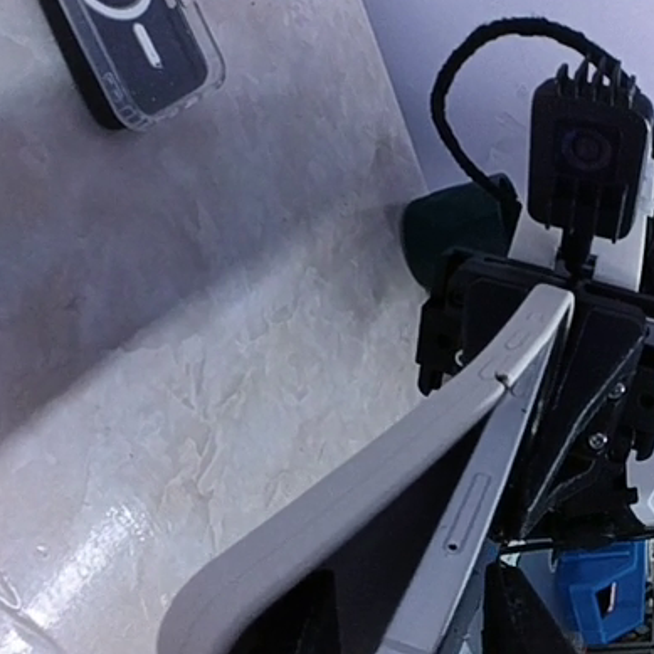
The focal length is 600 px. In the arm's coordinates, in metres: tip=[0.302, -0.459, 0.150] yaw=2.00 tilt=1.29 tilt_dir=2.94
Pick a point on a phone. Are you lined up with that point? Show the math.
Phone: at (140, 49)
Going straight down, the gripper lands at: (14, 546)
Offset right in the picture ≈ -0.005 m, after correcting for the viewing angle (in raw pixels, the point is right of the landing spot)
Offset up in the picture ≈ 0.199 m
Picture right, in the arm's axes = (cos(yaw), sin(yaw)) = (cos(2.00), sin(2.00)) = (-0.416, 0.909)
Picture up, in the arm's axes = (-sin(yaw), cos(yaw)) = (-0.909, -0.416)
Move = offset right × picture right + offset up × picture up = -0.005 × (-0.416, 0.909) + 0.199 × (-0.909, -0.416) = (-0.179, -0.087) m
New position = tip + move = (0.302, -0.459) + (-0.179, -0.087) = (0.123, -0.546) m
Distance to move = √((-0.179)² + (-0.087)²) = 0.199 m
Lined up (within 0.02 m)? 0.199 ≥ 0.02, so no
